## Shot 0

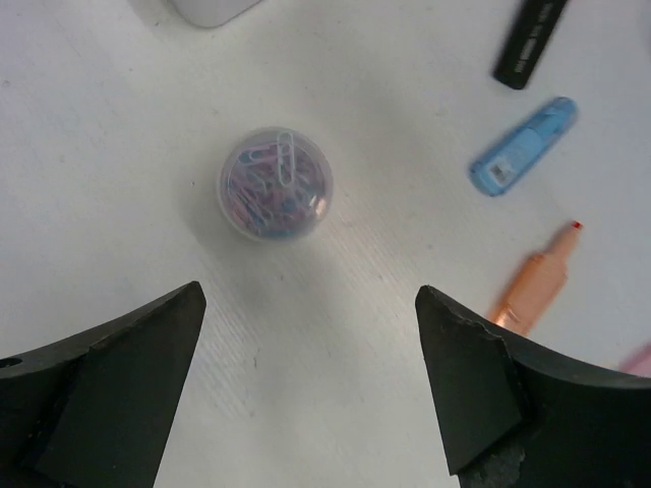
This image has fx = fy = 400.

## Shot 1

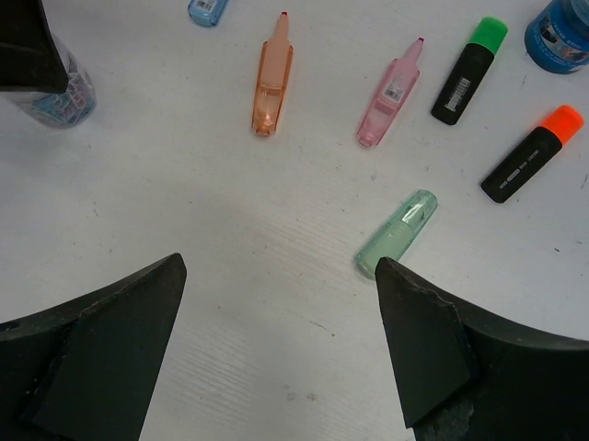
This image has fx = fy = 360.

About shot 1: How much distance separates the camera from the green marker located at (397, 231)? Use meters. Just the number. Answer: 0.281
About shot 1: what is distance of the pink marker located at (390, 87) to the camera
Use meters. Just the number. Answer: 0.302
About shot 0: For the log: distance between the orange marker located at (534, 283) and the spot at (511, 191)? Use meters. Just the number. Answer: 0.063
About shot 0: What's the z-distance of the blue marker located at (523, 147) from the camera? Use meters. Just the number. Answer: 0.257
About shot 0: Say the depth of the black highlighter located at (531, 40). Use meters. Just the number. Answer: 0.255
